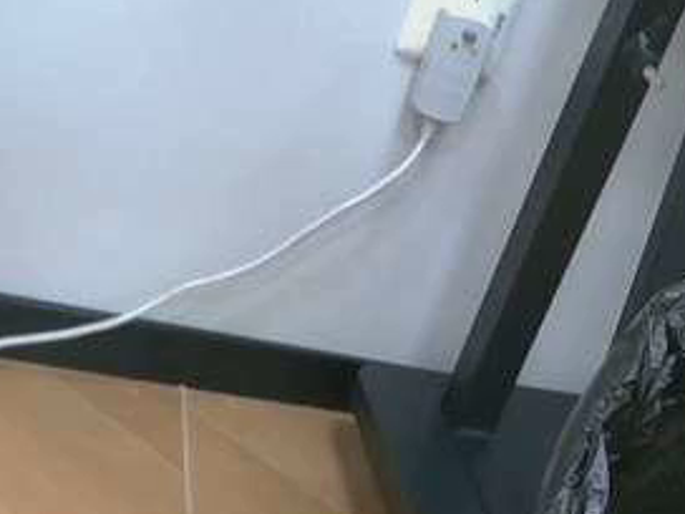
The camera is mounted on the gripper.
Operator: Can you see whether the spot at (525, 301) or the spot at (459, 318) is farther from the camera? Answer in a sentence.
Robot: The spot at (459, 318) is further away.
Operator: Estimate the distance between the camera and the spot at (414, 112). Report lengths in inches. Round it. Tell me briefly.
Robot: Roughly 34 inches.
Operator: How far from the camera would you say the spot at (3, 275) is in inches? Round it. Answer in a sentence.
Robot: It's roughly 34 inches from the lens.
